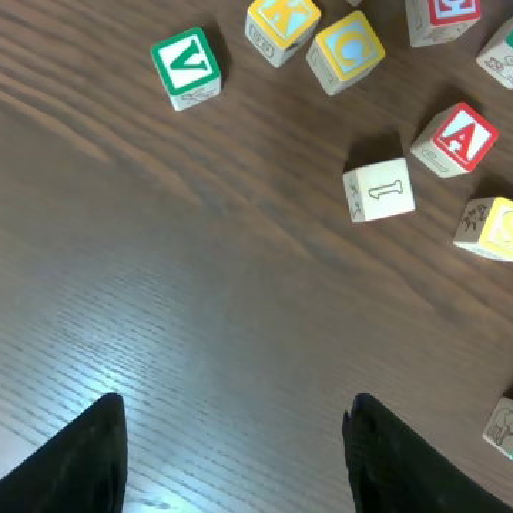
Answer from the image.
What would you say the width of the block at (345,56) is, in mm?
38
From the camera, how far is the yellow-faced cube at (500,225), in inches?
10.2
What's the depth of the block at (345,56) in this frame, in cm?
25.2
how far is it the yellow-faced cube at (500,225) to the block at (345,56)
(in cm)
12.9
